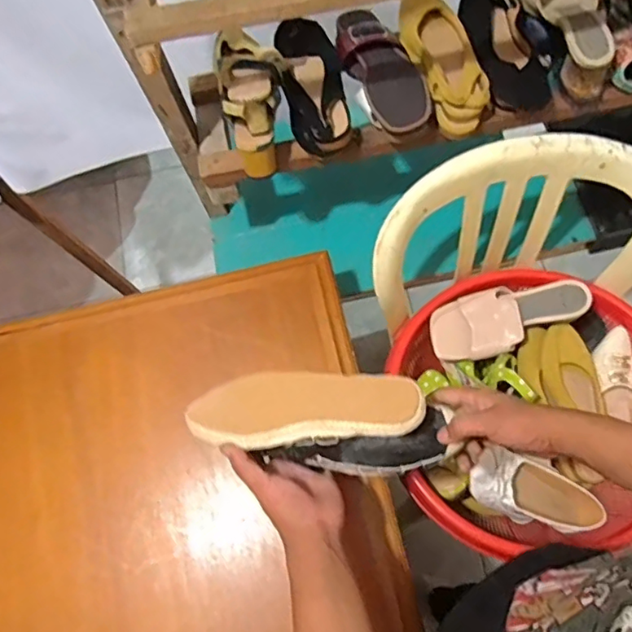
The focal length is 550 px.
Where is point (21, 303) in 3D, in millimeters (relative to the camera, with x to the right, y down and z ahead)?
(-823, -32, 1597)

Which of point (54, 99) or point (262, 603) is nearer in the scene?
point (262, 603)

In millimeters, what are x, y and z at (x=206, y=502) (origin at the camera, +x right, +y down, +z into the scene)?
(-140, 241, 707)

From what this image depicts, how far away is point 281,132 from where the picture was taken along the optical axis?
0.841m

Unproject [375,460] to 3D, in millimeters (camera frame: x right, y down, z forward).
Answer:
(62, 152, 571)

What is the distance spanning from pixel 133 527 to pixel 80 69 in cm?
66.1

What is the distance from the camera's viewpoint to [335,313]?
777 millimetres

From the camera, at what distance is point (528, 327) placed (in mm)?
839

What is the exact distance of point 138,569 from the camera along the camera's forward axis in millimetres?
682

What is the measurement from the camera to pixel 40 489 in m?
0.713

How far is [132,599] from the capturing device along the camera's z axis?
0.669 meters

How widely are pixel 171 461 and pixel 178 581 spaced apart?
148 mm

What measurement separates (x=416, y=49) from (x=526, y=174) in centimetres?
23.7

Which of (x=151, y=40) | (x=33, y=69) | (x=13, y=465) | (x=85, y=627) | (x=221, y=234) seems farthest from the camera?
(x=221, y=234)

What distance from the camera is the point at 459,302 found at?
0.874 meters

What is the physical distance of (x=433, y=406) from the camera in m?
0.590

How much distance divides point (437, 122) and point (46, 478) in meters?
0.707

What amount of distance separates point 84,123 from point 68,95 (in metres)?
0.050

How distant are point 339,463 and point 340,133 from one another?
43.4cm

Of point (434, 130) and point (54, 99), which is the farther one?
point (54, 99)

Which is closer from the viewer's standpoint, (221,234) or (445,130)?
(445,130)

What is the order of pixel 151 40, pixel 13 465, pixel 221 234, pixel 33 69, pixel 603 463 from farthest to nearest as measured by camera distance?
pixel 221 234 > pixel 33 69 > pixel 13 465 > pixel 151 40 > pixel 603 463

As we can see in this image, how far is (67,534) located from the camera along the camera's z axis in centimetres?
69.5
